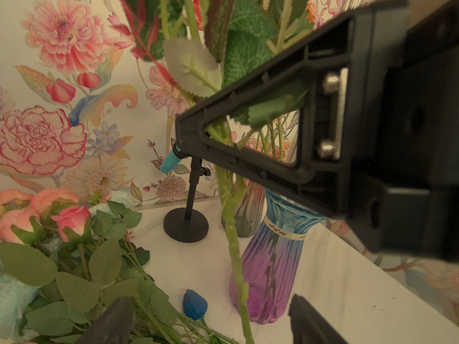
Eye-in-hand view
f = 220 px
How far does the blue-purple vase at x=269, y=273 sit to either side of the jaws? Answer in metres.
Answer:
Right: 0.088 metres
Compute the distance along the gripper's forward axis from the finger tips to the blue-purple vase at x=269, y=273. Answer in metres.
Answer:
0.175 metres
